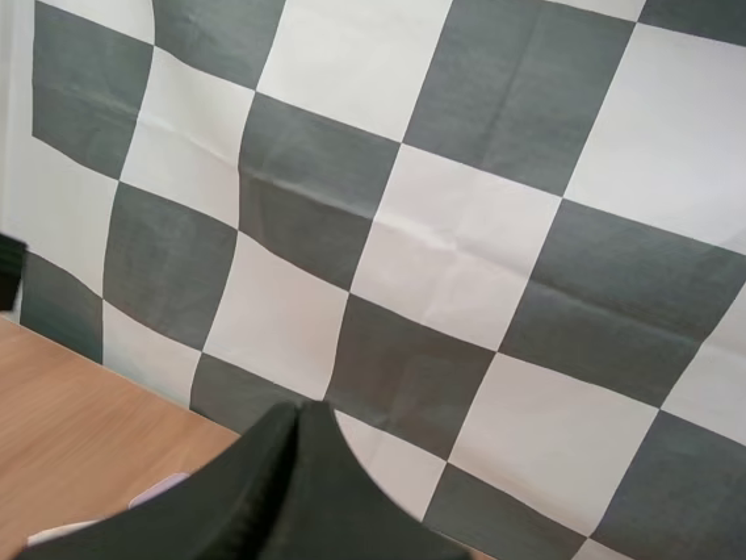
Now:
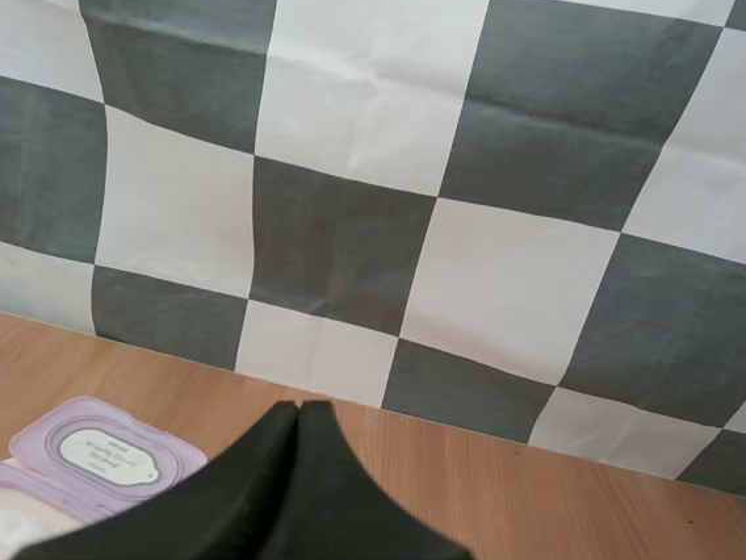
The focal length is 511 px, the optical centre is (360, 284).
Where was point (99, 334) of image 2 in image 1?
[191, 408]
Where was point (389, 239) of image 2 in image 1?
[450, 378]
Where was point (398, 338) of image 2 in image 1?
[446, 462]
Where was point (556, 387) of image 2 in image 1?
[587, 538]
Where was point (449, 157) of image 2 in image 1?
[511, 322]
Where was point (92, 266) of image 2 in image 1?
[200, 352]
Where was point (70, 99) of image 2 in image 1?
[213, 223]
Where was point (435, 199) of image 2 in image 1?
[494, 353]
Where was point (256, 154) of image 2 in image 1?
[351, 292]
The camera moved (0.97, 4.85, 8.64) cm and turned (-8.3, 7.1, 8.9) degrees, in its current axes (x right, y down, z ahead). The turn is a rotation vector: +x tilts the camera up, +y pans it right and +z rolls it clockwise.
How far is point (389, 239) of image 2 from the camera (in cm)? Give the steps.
In image 1: (450, 378)
Lens distortion: small
With the camera's turn undone = (450, 378) rotated by (8.3, -7.1, -8.9) degrees = (392, 293)
Shift in y = 293 - 239 = 54 px
Pixels from centre = 293 - 284 = 9 px
Depth = (focal length * move down - pixels from centre * move ahead) / shift = (511 * 4.85 - 9 * 8.64) / 54 = (2478.35 - 77.76) / 54 = 2400.59 / 54 = 44.5 cm
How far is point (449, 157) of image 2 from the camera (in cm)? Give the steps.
In image 1: (511, 322)
Lens distortion: small
With the camera's turn undone = (511, 322) rotated by (8.3, -7.1, -8.9) degrees = (443, 230)
Shift in y = 230 - 157 = 73 px
Pixels from centre = 230 - 284 = -54 px
Depth = (focal length * move down - pixels from centre * move ahead) / shift = (511 * 4.85 - (-54) * 8.64) / 73 = (2478.35 - (-466.56)) / 73 = 2944.91 / 73 = 40.3 cm
